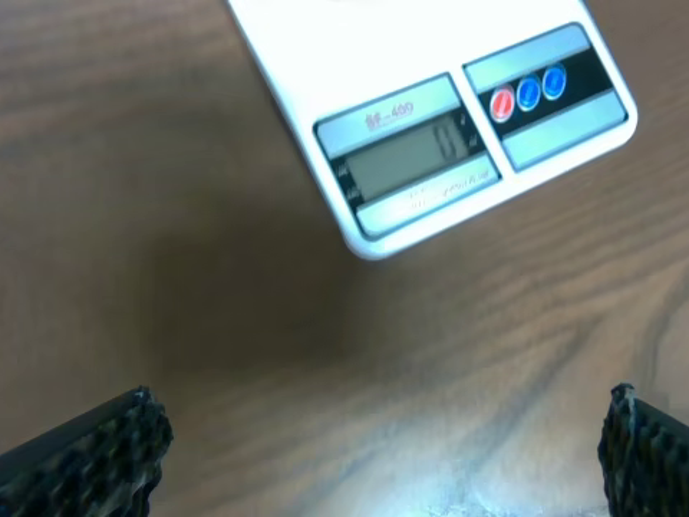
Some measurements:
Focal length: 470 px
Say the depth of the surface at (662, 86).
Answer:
22.8 centimetres
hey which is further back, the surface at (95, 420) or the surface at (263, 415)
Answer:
The surface at (263, 415)
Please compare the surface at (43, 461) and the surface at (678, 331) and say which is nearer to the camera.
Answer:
The surface at (43, 461)
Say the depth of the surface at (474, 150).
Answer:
19.8 centimetres
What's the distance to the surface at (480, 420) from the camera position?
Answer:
18.7 centimetres
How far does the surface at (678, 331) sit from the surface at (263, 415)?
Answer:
18.6 centimetres
